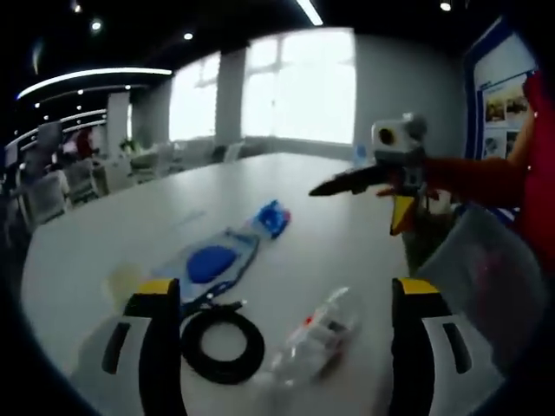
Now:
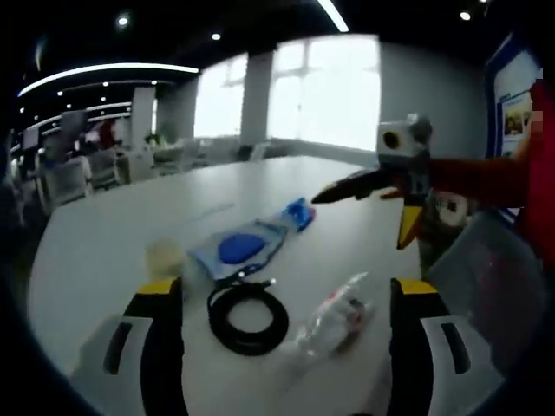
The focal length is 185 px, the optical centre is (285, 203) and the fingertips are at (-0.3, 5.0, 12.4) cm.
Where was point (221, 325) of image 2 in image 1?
[193, 353]
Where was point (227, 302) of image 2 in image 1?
[198, 328]
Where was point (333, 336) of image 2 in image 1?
[314, 360]
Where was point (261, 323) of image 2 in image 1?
[234, 350]
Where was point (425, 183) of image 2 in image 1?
[419, 176]
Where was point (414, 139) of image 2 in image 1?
[410, 137]
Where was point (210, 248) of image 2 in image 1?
[178, 265]
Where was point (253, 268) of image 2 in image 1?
[223, 286]
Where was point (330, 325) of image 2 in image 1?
[306, 355]
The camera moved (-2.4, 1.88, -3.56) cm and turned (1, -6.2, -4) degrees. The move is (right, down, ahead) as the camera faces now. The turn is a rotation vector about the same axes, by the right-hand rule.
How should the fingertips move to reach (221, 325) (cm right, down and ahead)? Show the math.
Same point in image 1: (193, 353)
Lens distortion: too large to triangulate
Depth ≈ 18.7 cm
Right of the camera ≈ -8.2 cm
Down from the camera ≈ 15.6 cm
From the fingertips = (right, down, depth) − fingertips = (-8.2, 15.6, 18.7) − (-0.3, 5.0, 12.4) = (-7.9, 10.6, 6.3) cm
Between the fingers? no
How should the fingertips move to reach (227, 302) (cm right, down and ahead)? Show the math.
Same point in image 1: (198, 328)
Lens distortion: too large to triangulate
Depth ≈ 22.6 cm
Right of the camera ≈ -8.2 cm
Down from the camera ≈ 14.2 cm
From the fingertips = (right, down, depth) − fingertips = (-8.2, 14.2, 22.6) − (-0.3, 5.0, 12.4) = (-7.9, 9.2, 10.2) cm
Between the fingers? no
